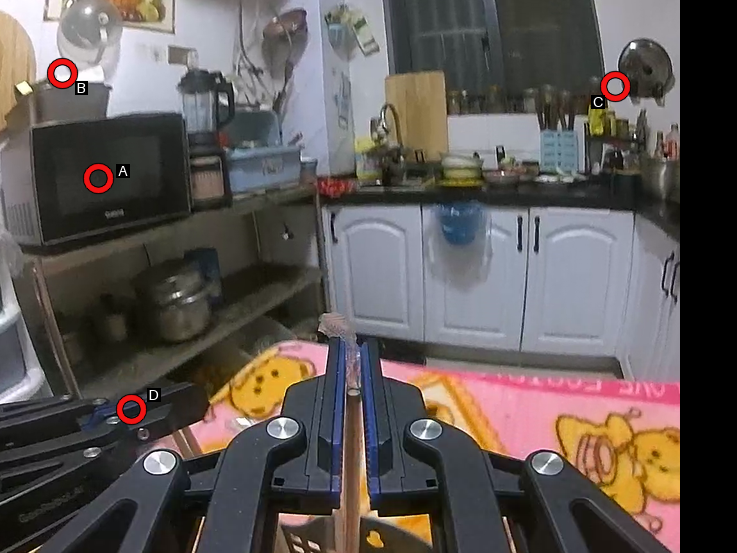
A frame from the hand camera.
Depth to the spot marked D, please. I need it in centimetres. 13.9 cm.
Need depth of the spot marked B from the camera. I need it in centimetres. 88.9 cm.
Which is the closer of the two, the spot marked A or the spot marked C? The spot marked A.
